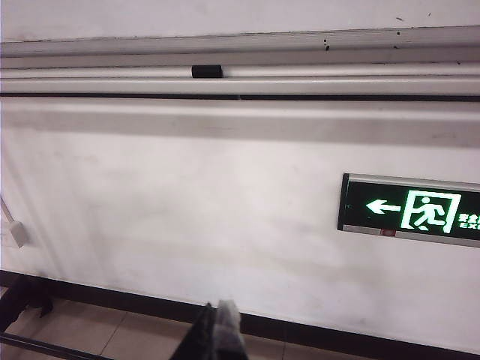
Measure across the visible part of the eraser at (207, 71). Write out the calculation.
Actual span ≈ 3.8 cm
Edge pixels: (191, 71), (223, 71)
Apparent span = 223 − 191 = 32 px
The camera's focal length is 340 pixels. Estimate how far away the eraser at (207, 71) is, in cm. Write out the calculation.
Depth = focal length × actual span ÷ apparent span = 340 × 3.8 ÷ 32 = 40.4 cm
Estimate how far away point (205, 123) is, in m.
0.814
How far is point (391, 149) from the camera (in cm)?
74.0
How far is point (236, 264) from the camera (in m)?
1.056
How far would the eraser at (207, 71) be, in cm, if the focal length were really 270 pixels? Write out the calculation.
Depth = focal length × actual span ÷ apparent span = 270 × 3.8 ÷ 32 = 32.1 cm
